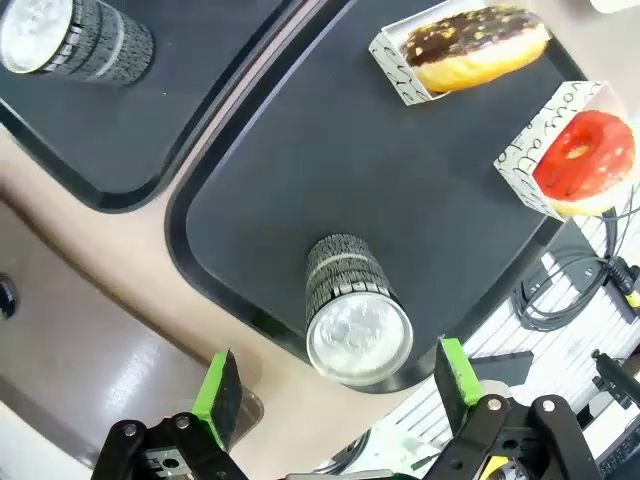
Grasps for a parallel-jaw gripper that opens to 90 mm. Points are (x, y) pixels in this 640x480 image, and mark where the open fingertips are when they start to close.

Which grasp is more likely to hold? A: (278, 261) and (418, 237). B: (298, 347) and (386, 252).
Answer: B

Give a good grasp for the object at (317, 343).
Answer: [[289, 329], [416, 296]]

